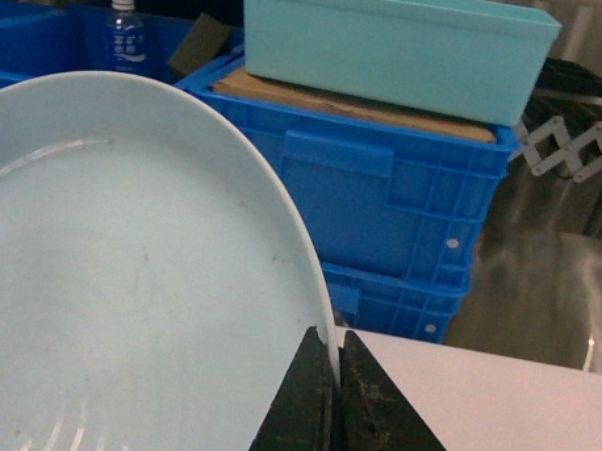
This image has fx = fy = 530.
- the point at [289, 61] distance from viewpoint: 22.4 inches.
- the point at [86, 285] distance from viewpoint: 5.4 inches.
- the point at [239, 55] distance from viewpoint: 27.5 inches.
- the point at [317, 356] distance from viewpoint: 3.4 inches.
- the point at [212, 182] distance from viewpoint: 5.2 inches.
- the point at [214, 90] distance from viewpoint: 21.0 inches.
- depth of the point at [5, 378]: 5.3 inches.
